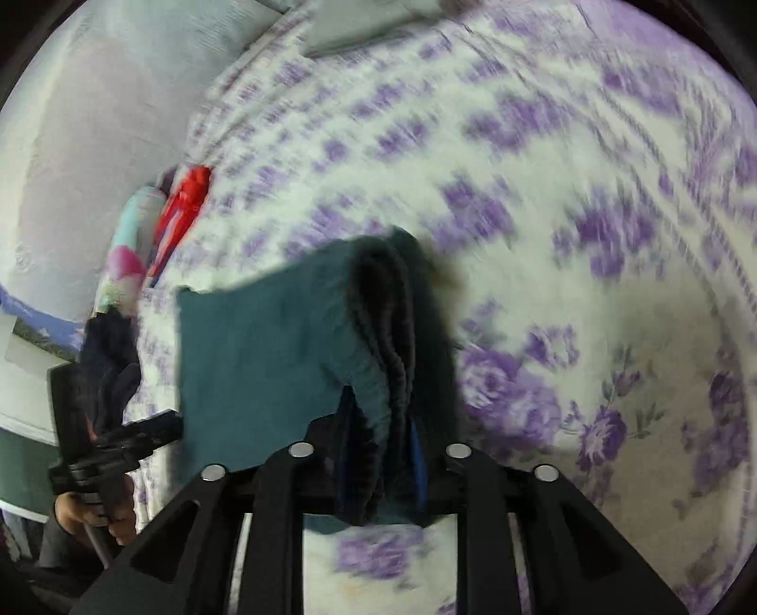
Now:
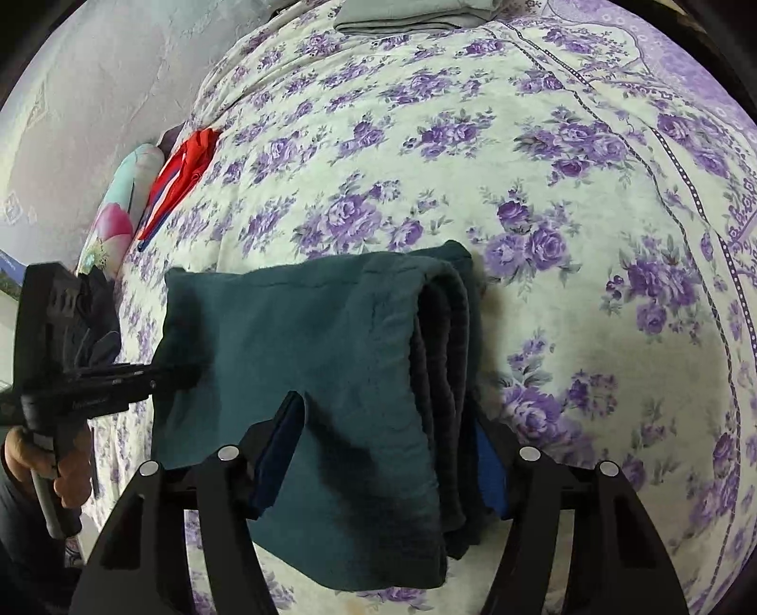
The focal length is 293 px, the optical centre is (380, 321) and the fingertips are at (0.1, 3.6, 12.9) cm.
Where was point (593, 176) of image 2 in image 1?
[534, 145]
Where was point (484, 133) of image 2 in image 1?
[434, 130]
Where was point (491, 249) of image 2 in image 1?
[440, 230]
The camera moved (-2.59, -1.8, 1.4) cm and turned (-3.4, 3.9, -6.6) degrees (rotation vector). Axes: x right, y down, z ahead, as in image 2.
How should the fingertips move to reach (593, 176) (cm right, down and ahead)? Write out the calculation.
Match in image 1: (534, 145)
Lens distortion: too large to triangulate
Depth by eye: about 11.4 cm
Right of the camera: about 11.7 cm
Down from the camera: about -8.0 cm
From the fingertips = (right, down, depth) - fingertips = (11.7, -8.0, 11.4) - (0.1, 3.6, 12.9) = (11.6, -11.6, -1.5) cm
Would the fingertips close on that exact spot? no
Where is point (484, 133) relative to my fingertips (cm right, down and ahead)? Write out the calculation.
Match in image 1: (434, 130)
Lens distortion: too large to triangulate
Depth by eye: about 15.4 cm
Right of the camera: about 6.8 cm
Down from the camera: about -12.3 cm
From the fingertips = (right, down, depth) - fingertips = (6.8, -12.3, 15.4) - (0.1, 3.6, 12.9) = (6.7, -15.9, 2.5) cm
Would the fingertips close on that exact spot? no
